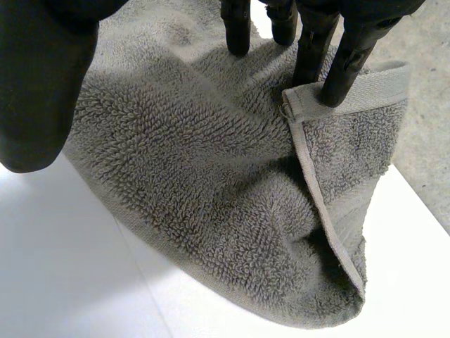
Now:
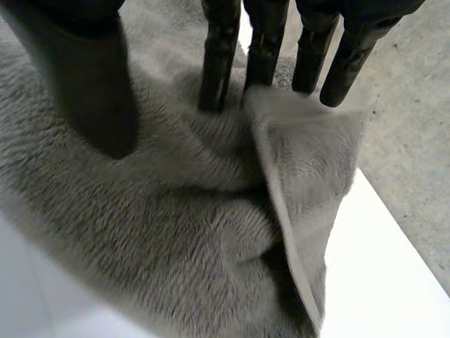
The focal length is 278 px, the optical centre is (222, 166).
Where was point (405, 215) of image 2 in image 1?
[423, 185]
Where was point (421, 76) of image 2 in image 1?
[437, 44]
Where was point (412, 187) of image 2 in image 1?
[430, 157]
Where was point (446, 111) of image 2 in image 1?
out of view
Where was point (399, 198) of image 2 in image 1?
[416, 168]
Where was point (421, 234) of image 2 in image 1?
[440, 202]
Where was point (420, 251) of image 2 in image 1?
[440, 218]
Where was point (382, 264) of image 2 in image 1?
[404, 233]
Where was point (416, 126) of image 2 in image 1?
[433, 96]
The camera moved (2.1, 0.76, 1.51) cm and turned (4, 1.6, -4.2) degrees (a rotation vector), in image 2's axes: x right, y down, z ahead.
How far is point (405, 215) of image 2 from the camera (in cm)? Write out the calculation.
Match in image 1: (423, 185)
Lens distortion: small
Corrected for the turn = (423, 185) rotated by (-4, -1.6, 4.2) degrees = (411, 218)
Shift in x = 411 - 405 = 6 px, too small to triangulate
Estimated depth: about 49.1 cm
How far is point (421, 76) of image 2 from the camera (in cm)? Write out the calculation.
Match in image 1: (437, 44)
Lens distortion: small
Corrected for the turn = (437, 44) rotated by (-4, -1.6, 4.2) degrees = (427, 84)
Shift in y = 84 - 76 = 8 px, too small to triangulate
Estimated depth: about 46.4 cm
